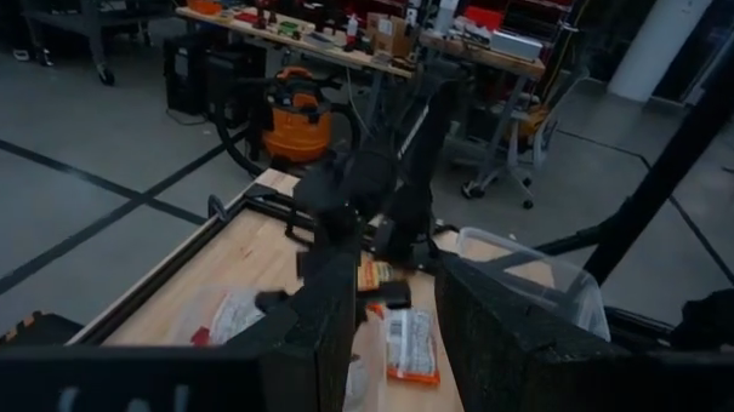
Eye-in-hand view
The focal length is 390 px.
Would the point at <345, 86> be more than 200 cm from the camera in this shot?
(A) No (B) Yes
B
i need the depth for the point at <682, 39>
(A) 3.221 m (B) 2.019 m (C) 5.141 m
C
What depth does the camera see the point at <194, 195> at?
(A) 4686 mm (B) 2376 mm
B
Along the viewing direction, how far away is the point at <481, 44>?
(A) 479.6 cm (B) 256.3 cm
B
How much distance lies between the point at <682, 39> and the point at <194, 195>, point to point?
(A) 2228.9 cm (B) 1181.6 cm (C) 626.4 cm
C
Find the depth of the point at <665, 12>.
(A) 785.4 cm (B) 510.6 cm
B
